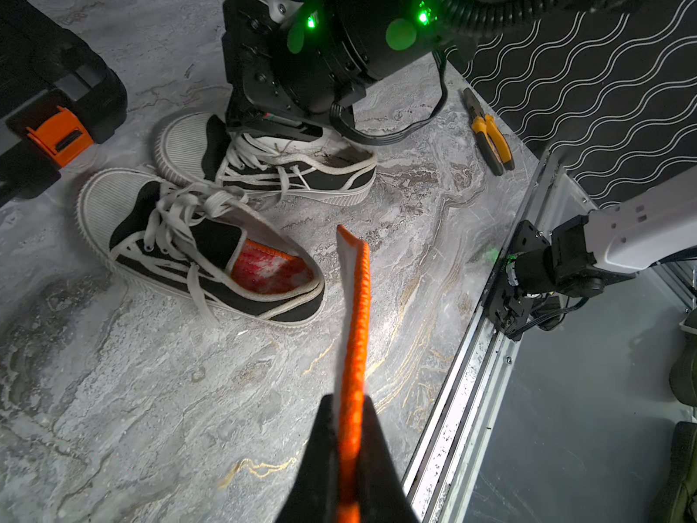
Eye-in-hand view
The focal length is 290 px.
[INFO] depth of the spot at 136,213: 27.6 centimetres
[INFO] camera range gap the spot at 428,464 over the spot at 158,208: 9.8 centimetres
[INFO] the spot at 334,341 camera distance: 34.8 centimetres
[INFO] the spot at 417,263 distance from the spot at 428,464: 23.1 centimetres
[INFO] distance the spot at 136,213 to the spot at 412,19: 27.9 centimetres
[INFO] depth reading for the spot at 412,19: 15.0 centimetres
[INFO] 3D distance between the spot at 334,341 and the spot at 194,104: 31.4 centimetres
